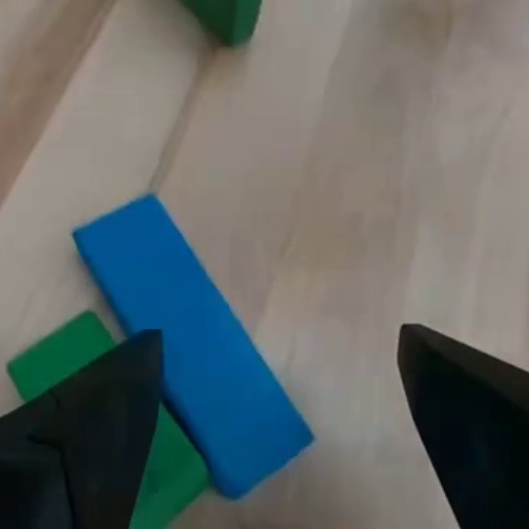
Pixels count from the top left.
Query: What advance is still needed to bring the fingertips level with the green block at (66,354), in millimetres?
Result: about 23 mm
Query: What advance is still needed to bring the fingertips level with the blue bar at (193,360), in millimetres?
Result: about 20 mm
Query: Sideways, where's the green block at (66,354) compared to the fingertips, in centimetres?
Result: left: 5.8 cm
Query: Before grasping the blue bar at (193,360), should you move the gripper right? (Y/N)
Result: N
